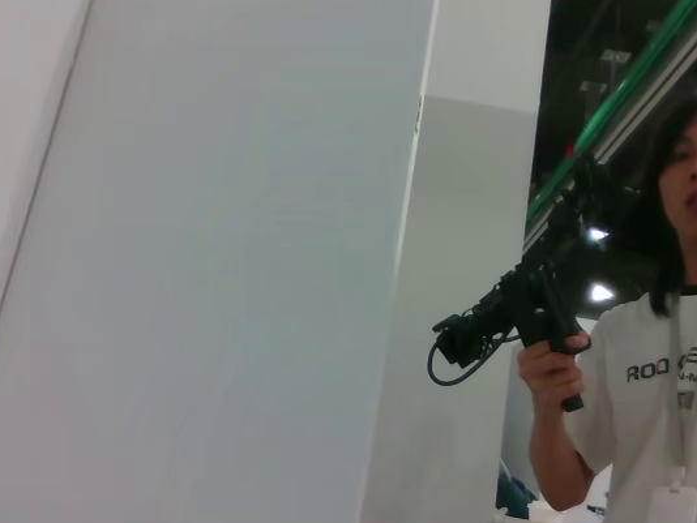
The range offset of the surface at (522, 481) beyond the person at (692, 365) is 1.02 m.
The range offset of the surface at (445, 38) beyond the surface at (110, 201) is 1.43 m.
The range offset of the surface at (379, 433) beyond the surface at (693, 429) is 0.84 m.
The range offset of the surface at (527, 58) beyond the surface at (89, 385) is 1.48 m.
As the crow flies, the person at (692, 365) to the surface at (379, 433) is 0.91 m.
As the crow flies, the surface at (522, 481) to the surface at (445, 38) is 1.24 m.
